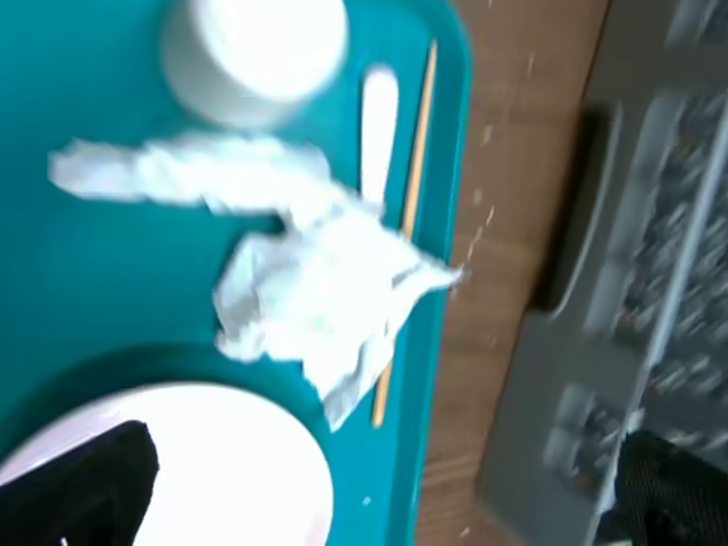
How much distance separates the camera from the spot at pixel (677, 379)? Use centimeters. 42.2 cm
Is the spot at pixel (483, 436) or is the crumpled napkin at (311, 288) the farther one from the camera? the spot at pixel (483, 436)
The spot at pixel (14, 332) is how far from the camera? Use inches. 9.7 in
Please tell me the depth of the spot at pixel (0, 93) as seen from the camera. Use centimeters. 22.5 cm
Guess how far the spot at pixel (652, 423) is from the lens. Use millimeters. 379 mm
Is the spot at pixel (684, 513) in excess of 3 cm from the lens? yes
